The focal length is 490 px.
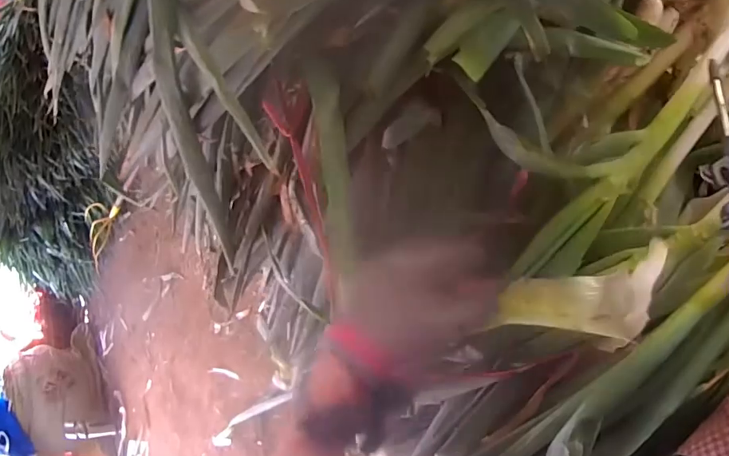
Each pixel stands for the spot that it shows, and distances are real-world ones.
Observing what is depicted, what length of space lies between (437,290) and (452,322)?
1.03 inches

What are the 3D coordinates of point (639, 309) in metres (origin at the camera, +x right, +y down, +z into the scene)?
(0.214, 0.068, 0.340)

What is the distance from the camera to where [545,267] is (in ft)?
1.47

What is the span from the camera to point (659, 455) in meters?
0.42

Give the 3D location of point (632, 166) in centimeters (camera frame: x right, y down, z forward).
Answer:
(25.6, -6.0, 41.8)

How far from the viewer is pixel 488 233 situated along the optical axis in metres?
0.48

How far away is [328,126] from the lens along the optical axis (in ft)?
1.47

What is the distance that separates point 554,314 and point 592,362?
12.2 centimetres

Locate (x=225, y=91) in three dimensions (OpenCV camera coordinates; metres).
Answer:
(-0.126, -0.115, 0.405)

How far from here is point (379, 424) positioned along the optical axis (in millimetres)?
365

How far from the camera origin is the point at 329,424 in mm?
330

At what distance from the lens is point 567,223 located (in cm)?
43.7

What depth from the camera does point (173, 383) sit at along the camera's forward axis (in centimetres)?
163.1

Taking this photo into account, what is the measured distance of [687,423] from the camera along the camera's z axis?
419mm
